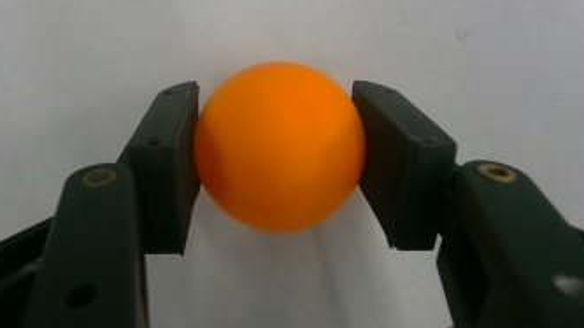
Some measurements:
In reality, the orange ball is 4.0 cm wide.
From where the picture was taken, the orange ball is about 8.3 cm away.
